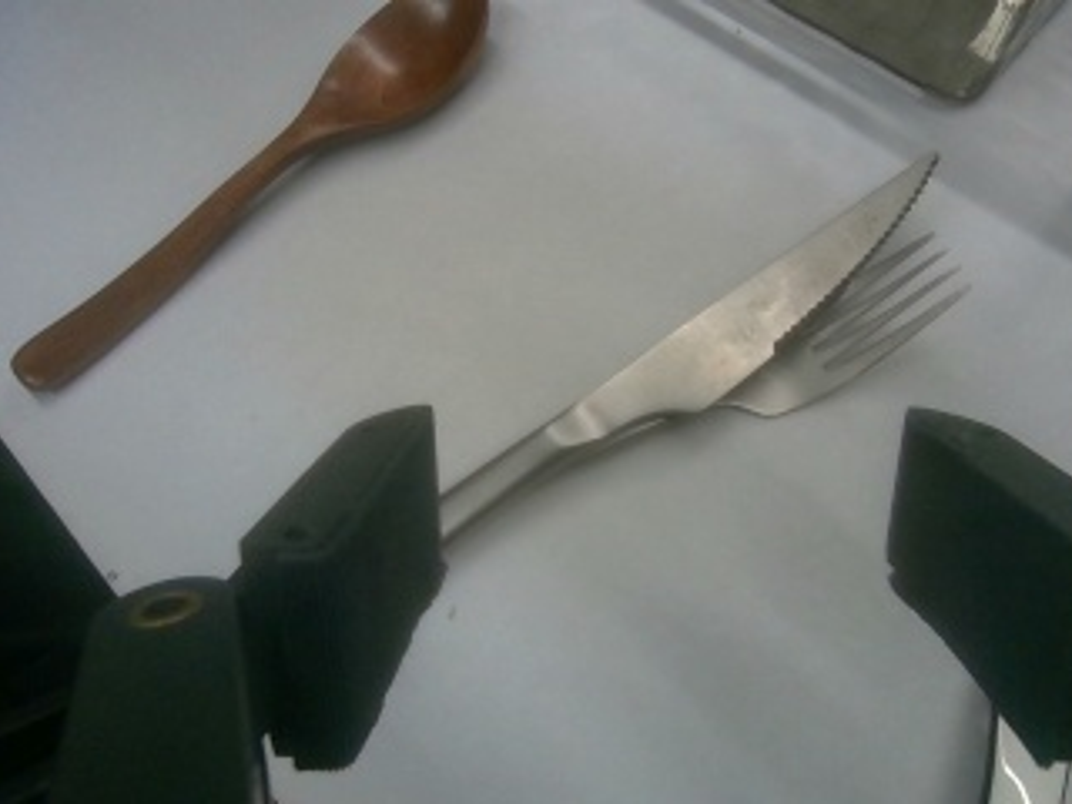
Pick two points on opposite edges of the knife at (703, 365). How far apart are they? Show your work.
Physical size ≈ 2.0 cm
Opposite edges: (677, 329), (723, 394)
Apparent size = √((723 - 677)² + (394 - 329)²) = 80 px
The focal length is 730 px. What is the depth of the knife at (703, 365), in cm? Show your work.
Distance from the camera = focal length × physical size / apparent size = 730 × 2.0 / 80 = 18.2 cm
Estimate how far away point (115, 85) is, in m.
0.25
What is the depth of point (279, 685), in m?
0.07
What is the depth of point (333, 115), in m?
0.22
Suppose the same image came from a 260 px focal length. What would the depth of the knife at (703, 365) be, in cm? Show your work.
Distance from the camera = focal length × physical size / apparent size = 260 × 2.0 / 80 = 6.5 cm
